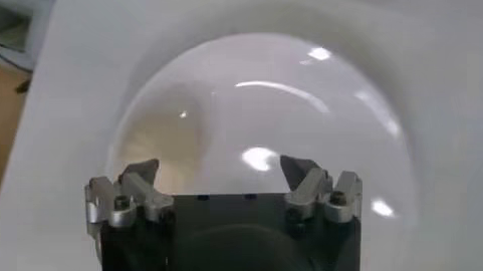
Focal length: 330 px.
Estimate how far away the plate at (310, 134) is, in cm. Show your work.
Real size ≈ 28.4 cm
Edges: (135, 97), (407, 147)
Size in pixels = √((407 - 135)² + (147 - 97)²) = 277 px
Distance = focal length × real size / size in pixels = 330 × 28.4 / 277 = 33.8 cm
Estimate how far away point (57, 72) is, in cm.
36.1
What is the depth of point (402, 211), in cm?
34.4
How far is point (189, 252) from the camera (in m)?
0.13
